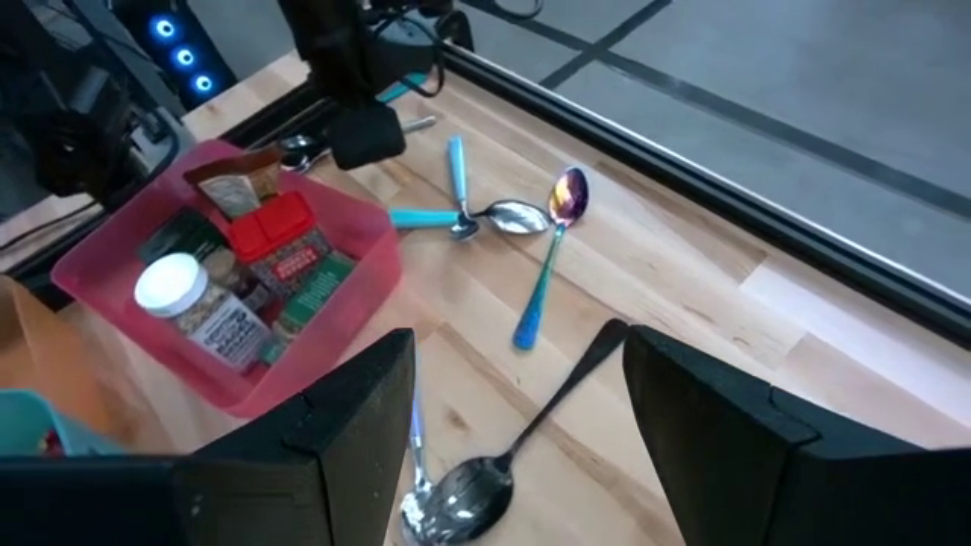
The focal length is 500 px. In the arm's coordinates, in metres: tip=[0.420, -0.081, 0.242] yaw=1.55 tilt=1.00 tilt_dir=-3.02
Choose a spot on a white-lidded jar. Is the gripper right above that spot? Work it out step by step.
White-lidded jar: at (172, 284)
Spot straight below the gripper: (583, 528)
Gap right in the image ≈ -0.249 m
Gap up in the image ≈ 0.133 m
Image right, in the arm's axes = (cos(yaw), sin(yaw)) = (cos(1.55), sin(1.55)) = (0.021, 1.000)
Image up, in the arm's axes = (-sin(yaw), cos(yaw)) = (-1.000, 0.021)
Move = gap right × image right + gap up × image up = -0.249 × (0.021, 1.000) + 0.133 × (-1.000, 0.021) = (-0.138, -0.246) m
New position = tip + move = (0.420, -0.081) + (-0.138, -0.246) = (0.282, -0.327) m
Distance to move = √((-0.138)² + (-0.246)²) = 0.282 m
Lined up (within 0.02 m)? 0.282 ≥ 0.02, so no
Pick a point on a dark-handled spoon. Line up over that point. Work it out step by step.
Dark-handled spoon: at (472, 486)
Spot straight below the gripper: (583, 528)
Gap right in the image ≈ -0.067 m
Gap up in the image ≈ 0.024 m
Image right, in the arm's axes = (cos(yaw), sin(yaw)) = (cos(1.55), sin(1.55)) = (0.021, 1.000)
Image up, in the arm's axes = (-sin(yaw), cos(yaw)) = (-1.000, 0.021)
Move = gap right × image right + gap up × image up = -0.067 × (0.021, 1.000) + 0.024 × (-1.000, 0.021) = (-0.025, -0.066) m
New position = tip + move = (0.420, -0.081) + (-0.025, -0.066) = (0.395, -0.147) m
Distance to move = √((-0.025)² + (-0.066)²) = 0.071 m
Lined up already (within 0.02 m)? 0.071 ≥ 0.02, so no
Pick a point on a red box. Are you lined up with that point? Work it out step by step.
Red box: at (270, 232)
Spot straight below the gripper: (583, 528)
Gap right in the image ≈ -0.208 m
Gap up in the image ≈ 0.193 m
Image right, in the arm's axes = (cos(yaw), sin(yaw)) = (cos(1.55), sin(1.55)) = (0.021, 1.000)
Image up, in the arm's axes = (-sin(yaw), cos(yaw)) = (-1.000, 0.021)
Move = gap right × image right + gap up × image up = -0.208 × (0.021, 1.000) + 0.193 × (-1.000, 0.021) = (-0.197, -0.204) m
New position = tip + move = (0.420, -0.081) + (-0.197, -0.204) = (0.223, -0.285) m
Distance to move = √((-0.197)² + (-0.204)²) = 0.284 m
Lined up (within 0.02 m)? 0.284 ≥ 0.02, so no
